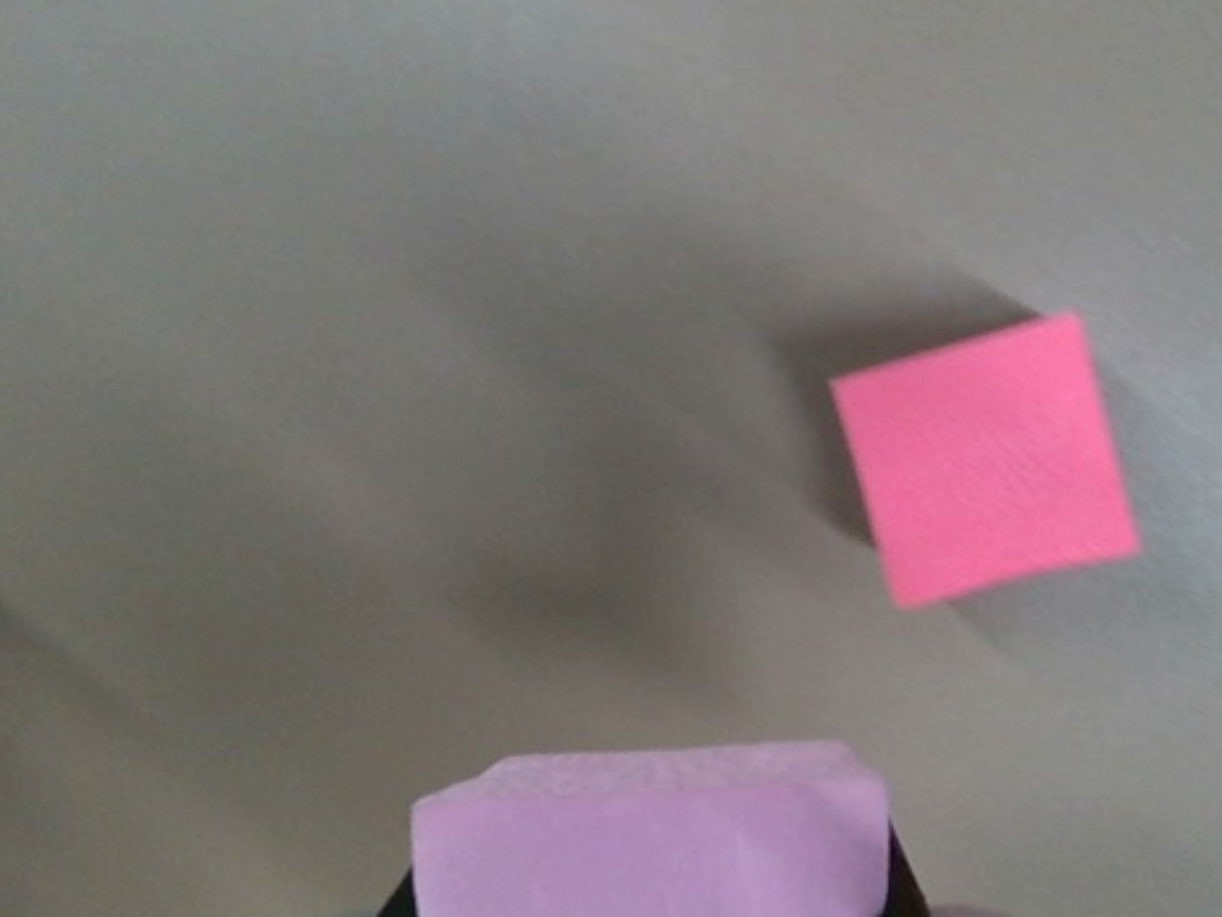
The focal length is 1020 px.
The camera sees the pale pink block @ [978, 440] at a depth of 24.4 cm.
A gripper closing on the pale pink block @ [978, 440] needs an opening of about 5.9 cm.
